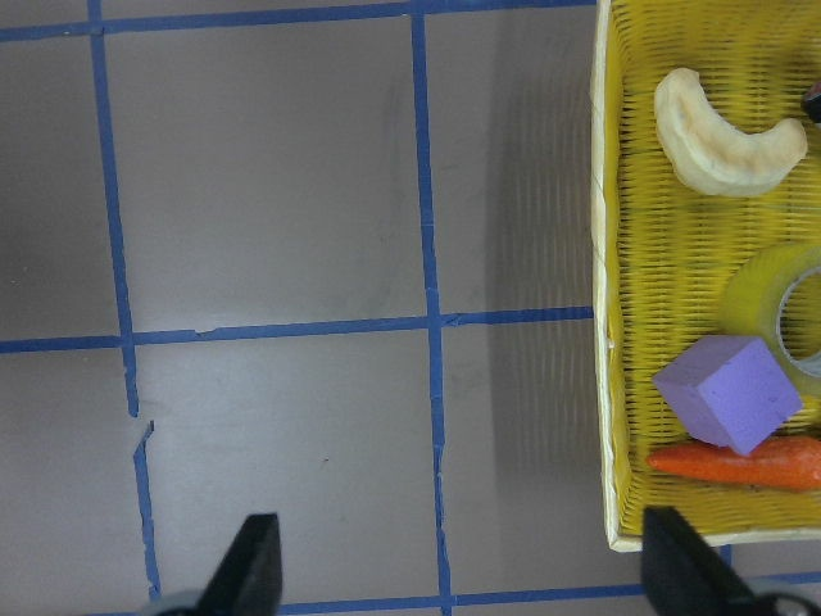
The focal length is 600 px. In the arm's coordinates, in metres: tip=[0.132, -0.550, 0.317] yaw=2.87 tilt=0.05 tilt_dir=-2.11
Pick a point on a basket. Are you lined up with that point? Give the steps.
Basket: pixel (671, 244)
Spot straight below the gripper: (426, 362)
Offset right in the picture ≈ 0.192 m
Offset up in the picture ≈ 0.088 m
Picture right, in the arm's axes = (cos(yaw), sin(yaw)) = (cos(2.87), sin(2.87)) = (-0.963, 0.268)
Picture up, in the arm's axes = (-sin(yaw), cos(yaw)) = (-0.268, -0.963)
Move = offset right × picture right + offset up × picture up = 0.192 × (-0.963, 0.268) + 0.088 × (-0.268, -0.963) = (-0.208, -0.033) m
New position = tip + move = (0.132, -0.550) + (-0.208, -0.033) = (-0.076, -0.583) m
Length of the move = √((-0.208)² + (-0.033)²) = 0.211 m
Lined up (within 0.02 m)? 0.211 ≥ 0.02, so no
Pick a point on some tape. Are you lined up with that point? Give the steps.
Tape: pixel (757, 295)
Spot straight below the gripper: (426, 362)
Offset right in the picture ≈ 0.238 m
Offset up in the picture ≈ 0.048 m
Picture right, in the arm's axes = (cos(yaw), sin(yaw)) = (cos(2.87), sin(2.87)) = (-0.963, 0.268)
Picture up, in the arm's axes = (-sin(yaw), cos(yaw)) = (-0.268, -0.963)
Move = offset right × picture right + offset up × picture up = 0.238 × (-0.963, 0.268) + 0.048 × (-0.268, -0.963) = (-0.242, 0.018) m
New position = tip + move = (0.132, -0.550) + (-0.242, 0.018) = (-0.110, -0.532) m
Length of the move = √((-0.242)² + 0.018²) = 0.243 m
Lined up (within 0.02 m)? 0.243 ≥ 0.02, so no
